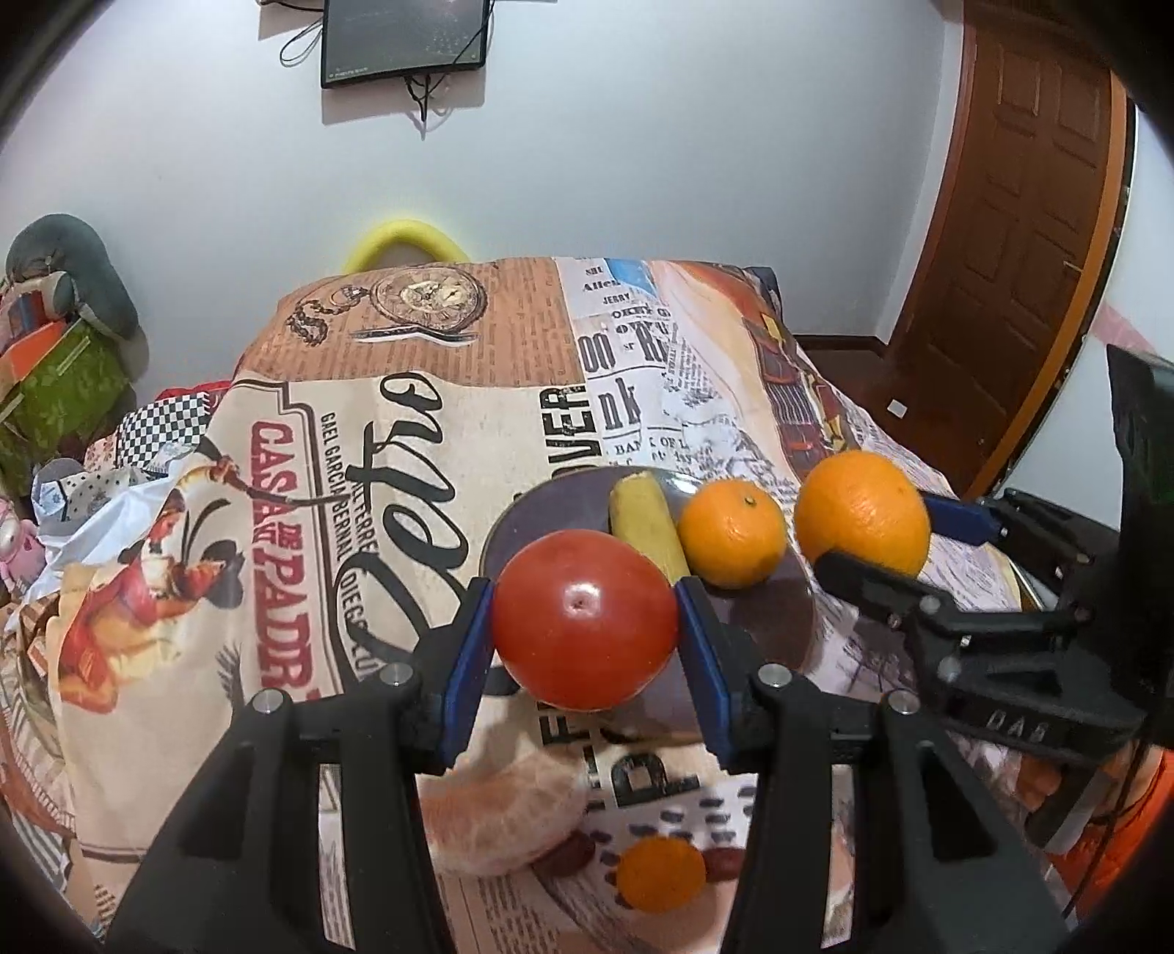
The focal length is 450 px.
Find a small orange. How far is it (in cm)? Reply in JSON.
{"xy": [731, 533], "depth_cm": 23.7}
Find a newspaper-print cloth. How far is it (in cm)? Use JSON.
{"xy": [410, 456], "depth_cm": 30.6}
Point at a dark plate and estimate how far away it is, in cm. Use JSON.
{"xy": [770, 624], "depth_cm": 23.8}
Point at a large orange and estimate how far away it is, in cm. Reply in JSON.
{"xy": [862, 514], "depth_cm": 13.9}
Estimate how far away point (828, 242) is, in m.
1.420
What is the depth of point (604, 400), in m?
0.389
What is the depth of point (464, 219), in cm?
104.3
